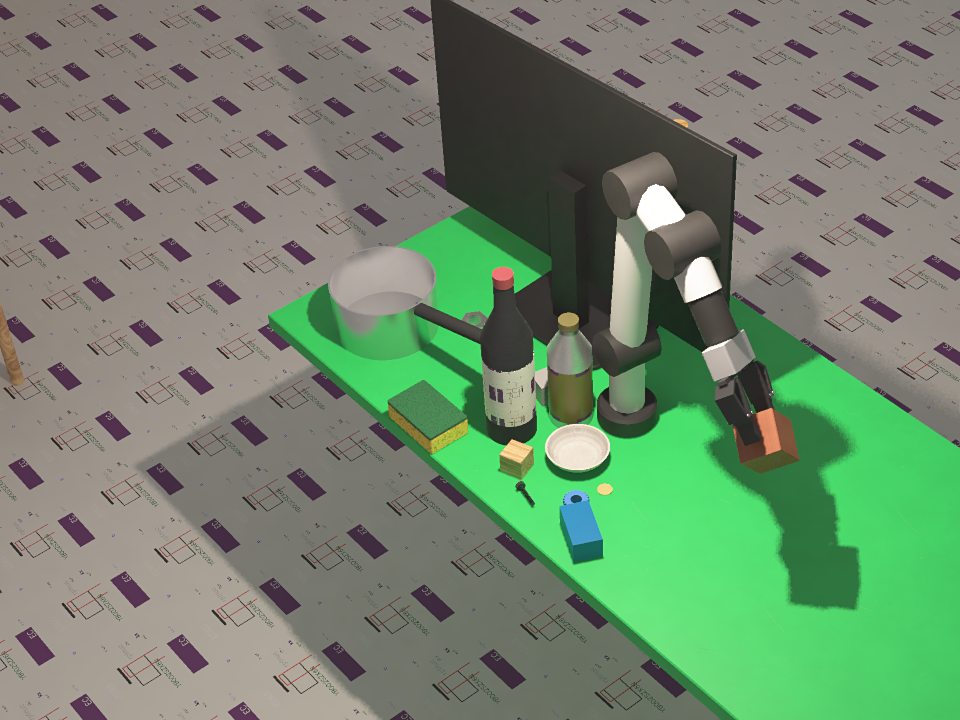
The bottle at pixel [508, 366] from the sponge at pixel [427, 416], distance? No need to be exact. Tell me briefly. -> roughly 0.2 m
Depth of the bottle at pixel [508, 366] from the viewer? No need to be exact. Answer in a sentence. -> I'd estimate 2.6 m.
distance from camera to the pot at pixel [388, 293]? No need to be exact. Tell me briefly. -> Around 3.0 m.
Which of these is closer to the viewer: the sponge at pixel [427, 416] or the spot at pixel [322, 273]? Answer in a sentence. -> It looks like the sponge at pixel [427, 416] is nearer.
